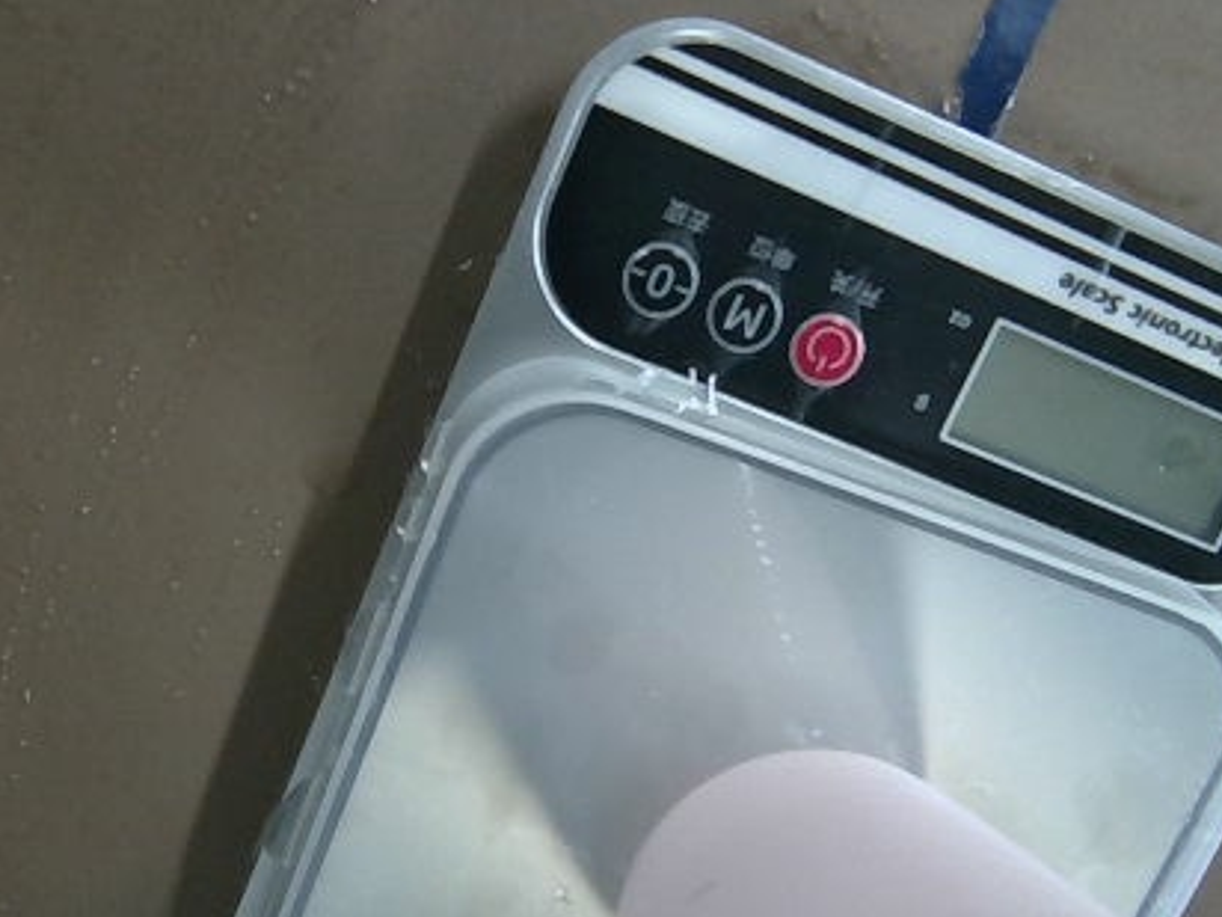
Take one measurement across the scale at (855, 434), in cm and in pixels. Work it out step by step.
True size ~ 15.0 cm
Edges: (383, 554), (1192, 886)
Apparent size = sqrt((1192 - 383)**2 + (886 - 554)**2) = 874 px
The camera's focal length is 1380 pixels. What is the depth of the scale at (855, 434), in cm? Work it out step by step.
Depth = focal length * true size / apparent size = 1380 * 15.0 / 874 = 23.7 cm
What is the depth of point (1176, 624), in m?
0.222
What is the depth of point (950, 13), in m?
0.225
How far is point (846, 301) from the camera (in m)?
0.217
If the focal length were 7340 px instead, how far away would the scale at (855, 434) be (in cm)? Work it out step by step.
Depth = focal length * true size / apparent size = 7340 * 15.0 / 874 = 126.0 cm
